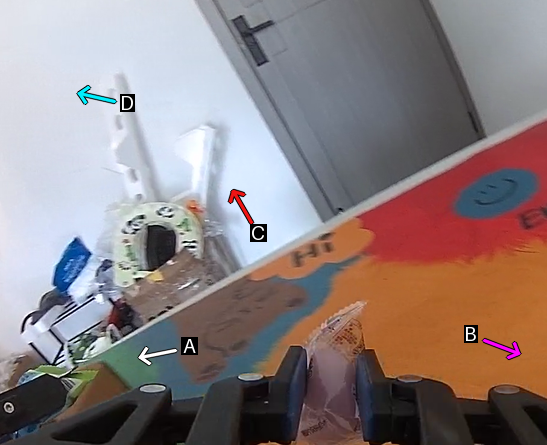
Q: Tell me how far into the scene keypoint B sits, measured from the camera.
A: 24.9 cm.
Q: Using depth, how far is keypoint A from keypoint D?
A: 161.5 cm.
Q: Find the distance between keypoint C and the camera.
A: 198.2 cm.
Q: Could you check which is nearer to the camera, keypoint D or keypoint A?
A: Keypoint A.
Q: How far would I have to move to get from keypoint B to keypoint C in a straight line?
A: 177.9 cm.
